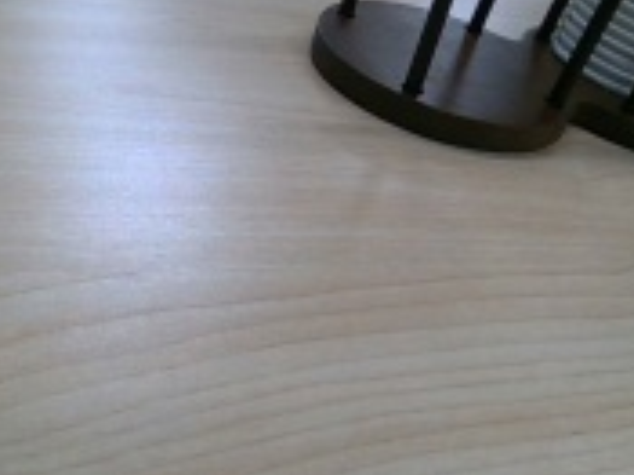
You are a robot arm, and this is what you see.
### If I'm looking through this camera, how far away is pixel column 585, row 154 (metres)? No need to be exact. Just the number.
0.32

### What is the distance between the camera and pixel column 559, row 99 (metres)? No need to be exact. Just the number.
0.32

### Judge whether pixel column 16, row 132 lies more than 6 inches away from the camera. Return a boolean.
true

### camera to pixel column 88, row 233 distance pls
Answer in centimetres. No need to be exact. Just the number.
19

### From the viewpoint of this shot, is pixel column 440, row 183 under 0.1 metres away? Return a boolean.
false

